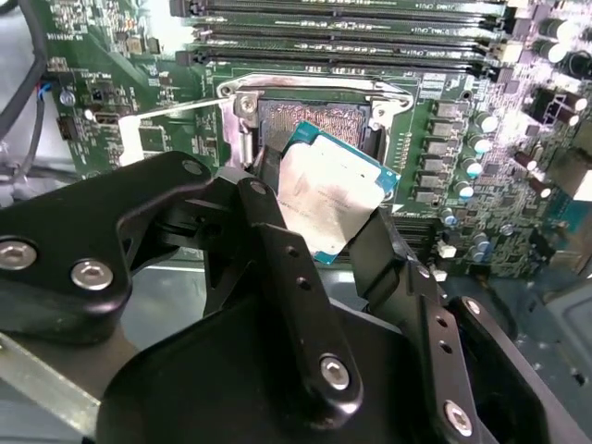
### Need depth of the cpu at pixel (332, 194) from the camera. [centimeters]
15.0

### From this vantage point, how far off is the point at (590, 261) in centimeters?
20.9

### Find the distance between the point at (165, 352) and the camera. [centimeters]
6.2

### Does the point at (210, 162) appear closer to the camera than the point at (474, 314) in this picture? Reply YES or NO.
NO

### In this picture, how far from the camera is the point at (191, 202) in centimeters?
10.2

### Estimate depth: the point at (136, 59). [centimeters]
18.8

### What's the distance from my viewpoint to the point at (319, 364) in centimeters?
6.3

